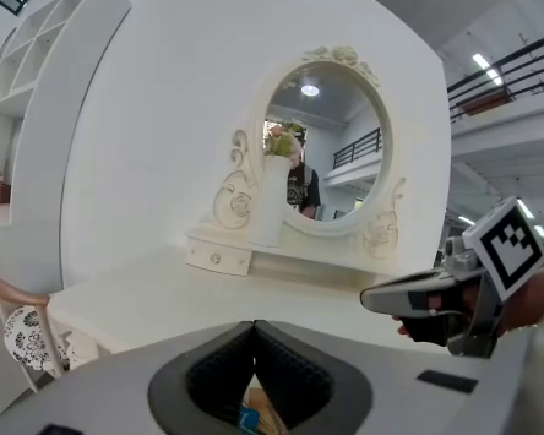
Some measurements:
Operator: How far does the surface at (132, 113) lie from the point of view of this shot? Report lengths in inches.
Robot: About 21.4in from the camera.
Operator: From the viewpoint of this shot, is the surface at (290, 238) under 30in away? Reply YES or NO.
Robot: YES.
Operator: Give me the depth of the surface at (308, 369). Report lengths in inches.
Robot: Approximately 2.4in.
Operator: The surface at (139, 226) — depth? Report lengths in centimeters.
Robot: Somewhere near 56.2cm.
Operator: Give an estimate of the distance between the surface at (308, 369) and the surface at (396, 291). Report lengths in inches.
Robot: Approximately 5.9in.
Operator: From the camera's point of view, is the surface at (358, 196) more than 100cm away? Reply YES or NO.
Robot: NO.
